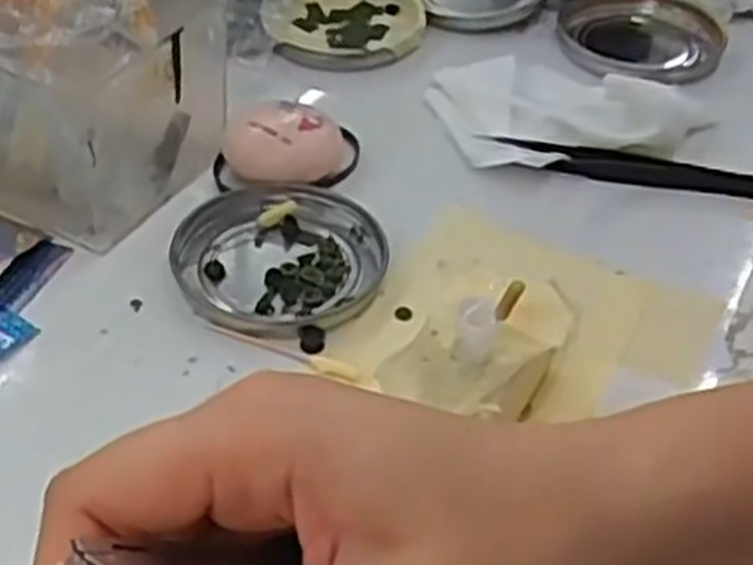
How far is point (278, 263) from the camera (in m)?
0.394
